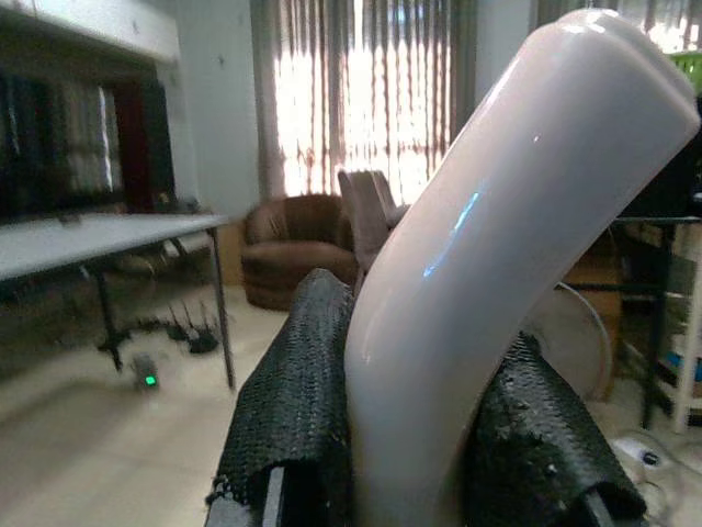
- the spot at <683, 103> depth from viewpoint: 6.4 cm
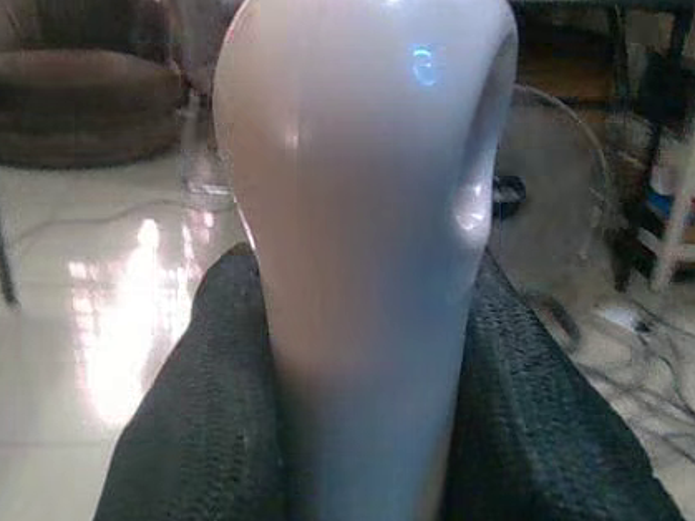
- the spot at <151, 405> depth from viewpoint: 7.0 cm
